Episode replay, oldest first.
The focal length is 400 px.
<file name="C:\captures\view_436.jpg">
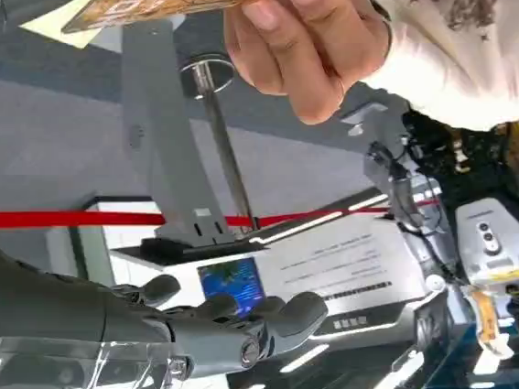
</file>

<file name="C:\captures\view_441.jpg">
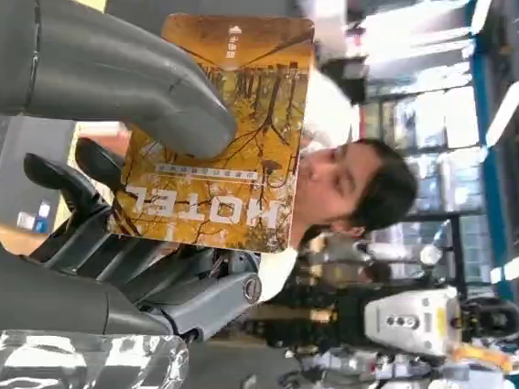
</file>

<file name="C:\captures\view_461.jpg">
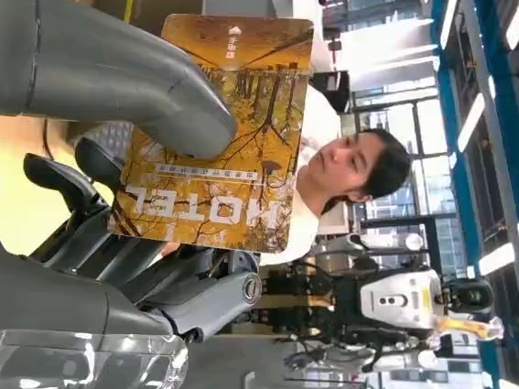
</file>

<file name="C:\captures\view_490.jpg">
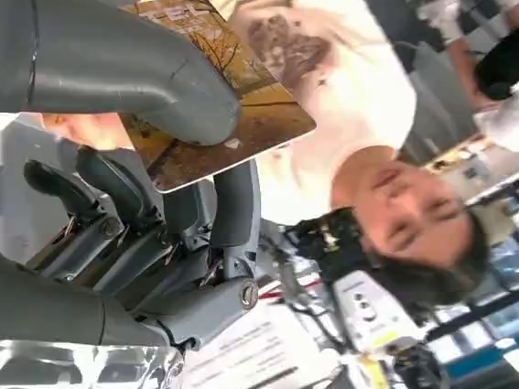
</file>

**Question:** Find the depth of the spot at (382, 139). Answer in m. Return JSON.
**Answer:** {"value_m": 0.76}

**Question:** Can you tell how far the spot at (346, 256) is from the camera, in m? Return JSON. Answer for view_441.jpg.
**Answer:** {"value_m": 1.69}

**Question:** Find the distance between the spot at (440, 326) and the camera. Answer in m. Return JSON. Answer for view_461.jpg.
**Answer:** {"value_m": 1.77}

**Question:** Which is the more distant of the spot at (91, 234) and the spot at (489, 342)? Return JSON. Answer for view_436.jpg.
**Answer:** {"value": "spot at (91, 234)"}

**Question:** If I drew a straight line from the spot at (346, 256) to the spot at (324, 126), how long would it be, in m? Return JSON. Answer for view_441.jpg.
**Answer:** {"value_m": 0.59}

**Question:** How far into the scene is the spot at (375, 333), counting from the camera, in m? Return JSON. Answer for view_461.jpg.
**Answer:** {"value_m": 1.87}

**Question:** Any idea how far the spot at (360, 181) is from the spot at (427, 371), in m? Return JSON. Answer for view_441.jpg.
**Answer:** {"value_m": 1.22}

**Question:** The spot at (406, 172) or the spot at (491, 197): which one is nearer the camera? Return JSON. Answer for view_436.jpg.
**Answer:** {"value": "spot at (491, 197)"}

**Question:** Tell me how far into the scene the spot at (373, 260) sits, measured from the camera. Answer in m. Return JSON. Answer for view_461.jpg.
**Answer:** {"value_m": 1.98}

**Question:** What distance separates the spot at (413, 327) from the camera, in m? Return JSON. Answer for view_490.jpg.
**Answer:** {"value_m": 1.50}

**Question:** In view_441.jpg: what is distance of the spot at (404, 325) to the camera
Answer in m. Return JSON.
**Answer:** {"value_m": 1.55}

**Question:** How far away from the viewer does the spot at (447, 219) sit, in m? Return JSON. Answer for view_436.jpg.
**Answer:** {"value_m": 1.57}

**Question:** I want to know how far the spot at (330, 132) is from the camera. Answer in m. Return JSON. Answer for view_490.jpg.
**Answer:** {"value_m": 0.76}

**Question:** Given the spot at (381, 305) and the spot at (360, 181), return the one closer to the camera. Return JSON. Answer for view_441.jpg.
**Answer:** {"value": "spot at (360, 181)"}

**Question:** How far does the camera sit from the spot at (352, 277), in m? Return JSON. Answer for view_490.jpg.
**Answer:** {"value_m": 1.60}

